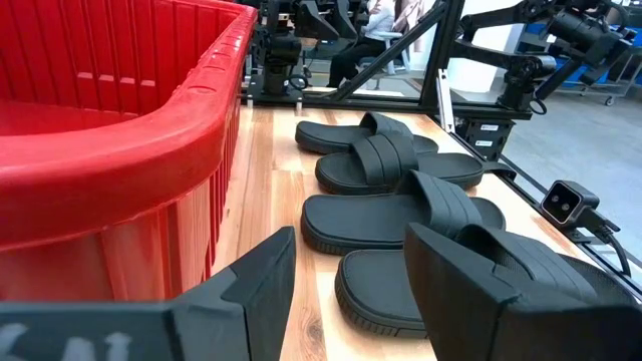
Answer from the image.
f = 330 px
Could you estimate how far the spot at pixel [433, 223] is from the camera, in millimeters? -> 324 mm
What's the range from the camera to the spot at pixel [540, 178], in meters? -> 2.549 m
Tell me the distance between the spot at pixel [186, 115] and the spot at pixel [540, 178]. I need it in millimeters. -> 3019 mm
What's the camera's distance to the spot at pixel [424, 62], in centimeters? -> 78.8 cm
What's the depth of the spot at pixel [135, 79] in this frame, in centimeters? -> 54.2 cm
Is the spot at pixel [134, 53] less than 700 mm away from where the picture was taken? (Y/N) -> Y
